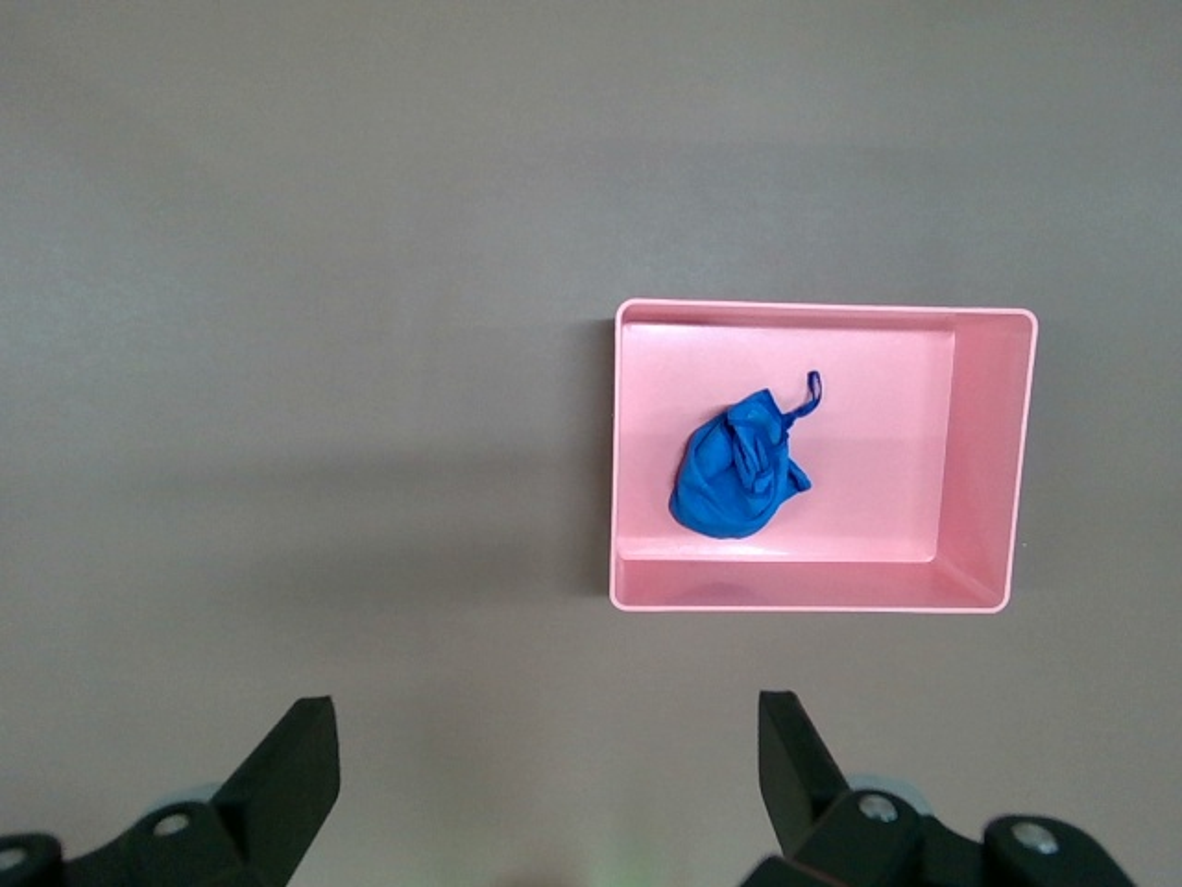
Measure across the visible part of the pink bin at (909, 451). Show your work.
Physical span ≈ 33.1 cm
Edge pixels: (615, 454), (1019, 464)
Span in the image = sqrt((1019 - 615)^2 + (464 - 454)^2) = 404 px
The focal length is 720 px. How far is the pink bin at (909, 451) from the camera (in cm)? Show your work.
Depth = focal length * physical span / span in the image = 720 * 33.1 / 404 = 59.0 cm
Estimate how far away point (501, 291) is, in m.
0.619
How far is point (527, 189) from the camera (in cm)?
60.7
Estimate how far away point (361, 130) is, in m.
0.598
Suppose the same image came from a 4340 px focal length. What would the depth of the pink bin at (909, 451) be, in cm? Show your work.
Depth = focal length * physical span / span in the image = 4340 * 33.1 / 404 = 355.6 cm
